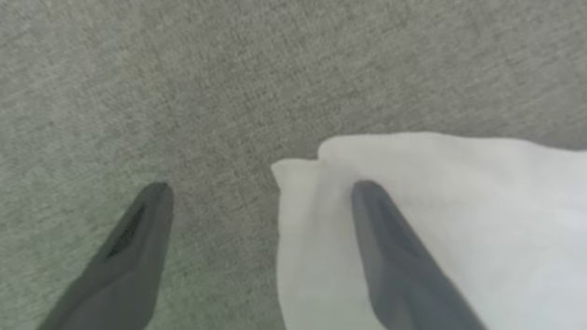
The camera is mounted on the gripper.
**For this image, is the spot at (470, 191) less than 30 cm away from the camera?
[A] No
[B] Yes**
[B] Yes

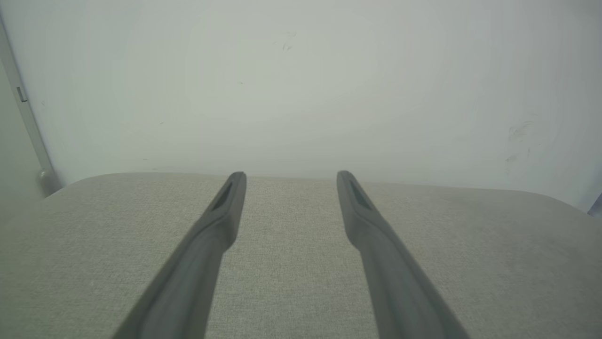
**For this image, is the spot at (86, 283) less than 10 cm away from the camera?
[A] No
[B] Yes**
[A] No

